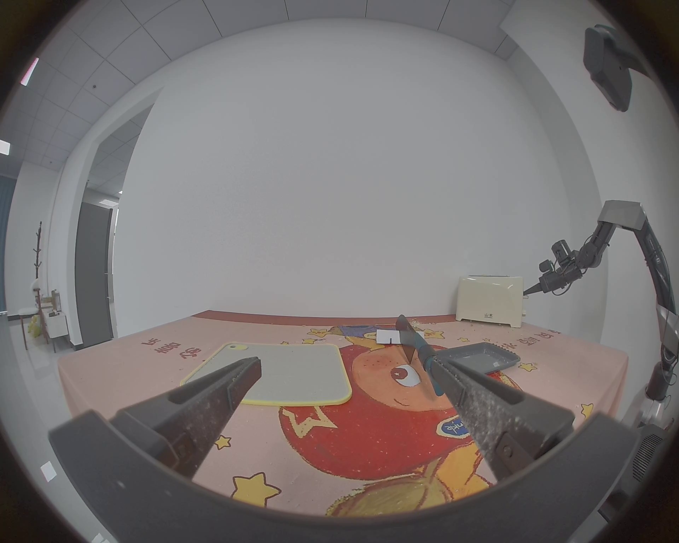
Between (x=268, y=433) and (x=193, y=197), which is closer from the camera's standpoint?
(x=268, y=433)

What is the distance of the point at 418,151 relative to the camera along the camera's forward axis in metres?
0.623

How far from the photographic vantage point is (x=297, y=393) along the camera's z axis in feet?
0.717

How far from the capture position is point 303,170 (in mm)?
633

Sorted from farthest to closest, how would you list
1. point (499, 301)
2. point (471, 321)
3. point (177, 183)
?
point (177, 183) → point (471, 321) → point (499, 301)

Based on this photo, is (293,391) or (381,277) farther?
(381,277)

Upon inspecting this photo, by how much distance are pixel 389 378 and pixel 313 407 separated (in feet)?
0.434

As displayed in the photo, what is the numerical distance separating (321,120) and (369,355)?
2.703ft

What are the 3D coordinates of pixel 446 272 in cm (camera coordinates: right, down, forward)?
(41.6, 0.9, 65.1)

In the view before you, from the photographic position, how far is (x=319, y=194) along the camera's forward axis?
0.645 metres

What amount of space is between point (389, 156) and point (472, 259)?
0.527 meters

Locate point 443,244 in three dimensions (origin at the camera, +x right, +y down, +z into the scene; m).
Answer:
(0.407, -0.101, 0.651)

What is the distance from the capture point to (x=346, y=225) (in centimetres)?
65.0

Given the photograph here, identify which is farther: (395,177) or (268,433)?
(395,177)

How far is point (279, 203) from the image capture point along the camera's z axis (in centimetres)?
64.5

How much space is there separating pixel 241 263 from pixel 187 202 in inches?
15.59

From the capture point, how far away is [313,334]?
18.54 inches

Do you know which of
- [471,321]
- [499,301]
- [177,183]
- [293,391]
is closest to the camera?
[293,391]

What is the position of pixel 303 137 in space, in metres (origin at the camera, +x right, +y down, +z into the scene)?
(-0.135, -0.518, 0.616)

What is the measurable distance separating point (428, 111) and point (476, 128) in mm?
263

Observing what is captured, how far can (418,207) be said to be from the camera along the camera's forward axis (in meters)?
0.648

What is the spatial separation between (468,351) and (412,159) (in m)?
0.681

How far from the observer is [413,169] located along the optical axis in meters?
0.634
